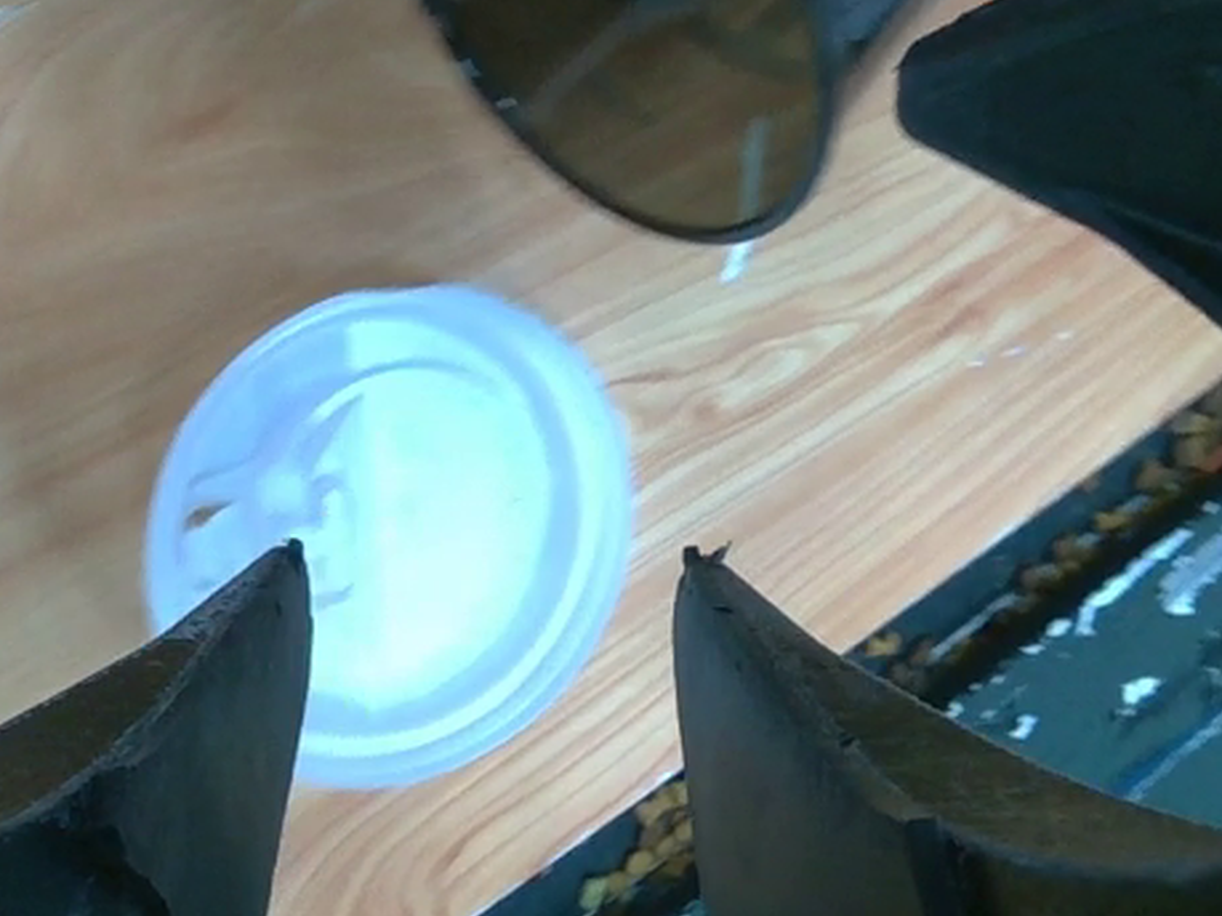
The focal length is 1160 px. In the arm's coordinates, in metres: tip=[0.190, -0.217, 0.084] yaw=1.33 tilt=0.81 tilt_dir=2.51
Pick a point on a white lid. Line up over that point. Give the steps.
White lid: pixel (400, 438)
Going straight down, the gripper lands at: (349, 478)
Gap right in the picture ~ 0.010 m
Gap up in the picture ~ 0.007 m
Picture right, in the arm's axes = (cos(yaw), sin(yaw)) = (cos(1.33), sin(1.33)) = (0.238, 0.971)
Picture up, in the arm's axes = (-sin(yaw), cos(yaw)) = (-0.971, 0.238)
Move = gap right * picture right + gap up * picture up = 0.010 * (0.238, 0.971) + 0.007 * (-0.971, 0.238) = (-0.004, 0.011) m
Target = tip + move = (0.190, -0.217) + (-0.004, 0.011) = (0.186, -0.206) m
Length of the move = sqrt((-0.004)**2 + 0.011**2) = 0.012 m
Lined up before moving (within 0.02 m)? 0.012 < 0.02, so yes
